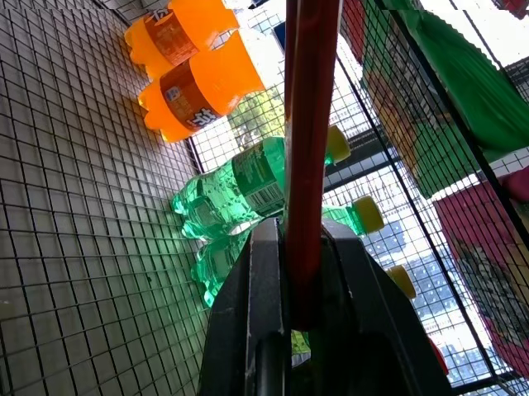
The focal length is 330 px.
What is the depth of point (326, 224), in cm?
8.3
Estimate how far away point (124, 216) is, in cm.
22.4
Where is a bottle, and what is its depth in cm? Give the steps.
Position in the image: (243, 191)
Opposite edges: (222, 165), (253, 220)
Size in pixels = √((253 − 222)² + (220 − 165)²) = 63 px
Real size ≈ 5.4 cm
Distance from the camera = focal length × real size ÷ size in pixels = 330 × 5.4 ÷ 63 = 28.3 cm
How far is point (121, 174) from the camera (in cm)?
24.2
